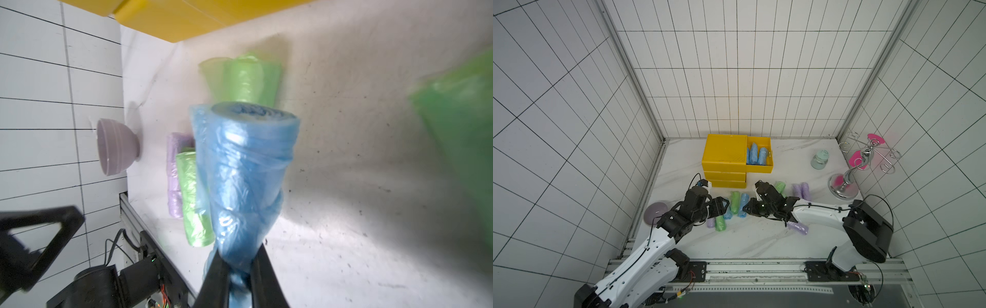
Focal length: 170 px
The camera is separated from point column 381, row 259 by 10 cm.
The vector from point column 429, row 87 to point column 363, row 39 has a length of 4 cm.
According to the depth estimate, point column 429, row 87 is 8 cm from the camera.
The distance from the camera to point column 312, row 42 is 12 cm.
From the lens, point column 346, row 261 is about 12 cm away.
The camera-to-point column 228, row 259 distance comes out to 7 cm.
